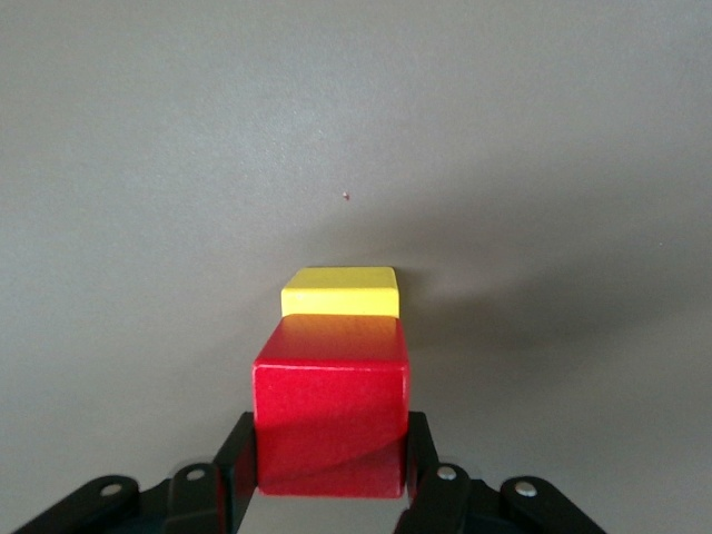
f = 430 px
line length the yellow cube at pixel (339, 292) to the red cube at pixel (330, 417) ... 2.4 inches
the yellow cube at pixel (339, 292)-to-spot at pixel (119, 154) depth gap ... 1.3 inches
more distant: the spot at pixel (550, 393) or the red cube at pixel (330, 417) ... The spot at pixel (550, 393)
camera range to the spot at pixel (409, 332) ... 9.2 inches
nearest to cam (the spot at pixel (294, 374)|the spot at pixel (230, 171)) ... The spot at pixel (294, 374)
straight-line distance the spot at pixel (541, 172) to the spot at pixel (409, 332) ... 4.2 inches
